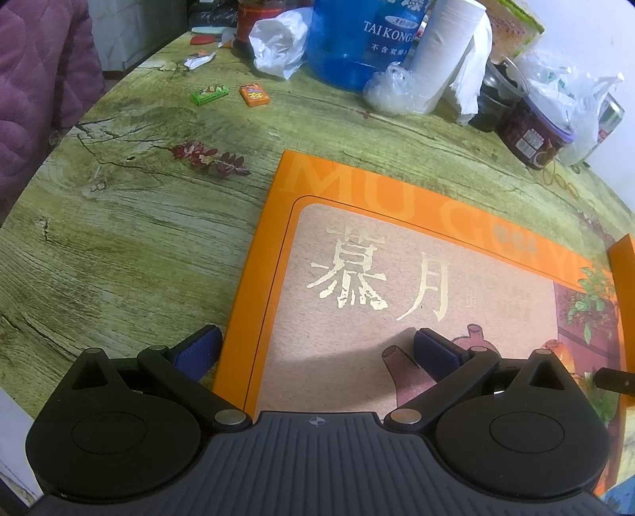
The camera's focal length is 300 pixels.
How much extra distance from the camera does the point at column 522, row 174 have compared with the point at column 281, row 32, in cm? 6.5 centimeters.
Estimate the distance from the camera to the point at column 419, row 219. (in cm) 18.0 centimeters, roughly.
what depth is the point at column 229, row 181 at
(in cm) Maybe 21.6 centimeters.
Quick check: how far is the point at column 229, row 181 from the point at column 281, row 32, in cm? About 18.0 centimeters.
Between the point at column 539, row 208 and the point at column 245, row 348, which is at greater depth? The farther one is the point at column 539, row 208.
From where this photo was taken, how far away is the point at column 173, row 389, in cm? Around 6.9 centimeters.
Give the 3D distance separating the point at column 173, row 389 and the point at column 419, row 219. (in cm) It comes to 16.4 centimeters.
how far the point at column 539, row 208 from the point at column 245, row 348
(in cm) I get 35.4 centimeters.
